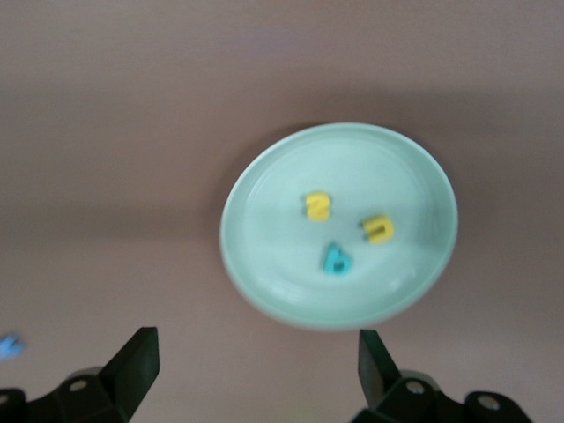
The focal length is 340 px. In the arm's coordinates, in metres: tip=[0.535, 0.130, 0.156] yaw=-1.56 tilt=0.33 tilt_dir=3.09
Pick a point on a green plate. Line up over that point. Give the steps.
Green plate: at (264, 229)
Where the gripper would land: (273, 209)
Error right in the image: about -0.008 m
Error up in the image: about -0.020 m
Image right, in the arm's axes = (cos(yaw), sin(yaw)) = (cos(-1.56), sin(-1.56)) = (0.011, -1.000)
Image up, in the arm's axes = (-sin(yaw), cos(yaw)) = (1.000, 0.011)
Move = error right * image right + error up * image up = -0.008 * (0.011, -1.000) + (-0.020) * (1.000, 0.011) = (-0.020, 0.008) m
Goal = tip + move = (0.535, 0.130) + (-0.020, 0.008) = (0.515, 0.138) m
Distance to move = sqrt((-0.020)^2 + 0.008^2) = 0.022 m
Lined up before moving (within 0.02 m)? 0.022 >= 0.02, so no
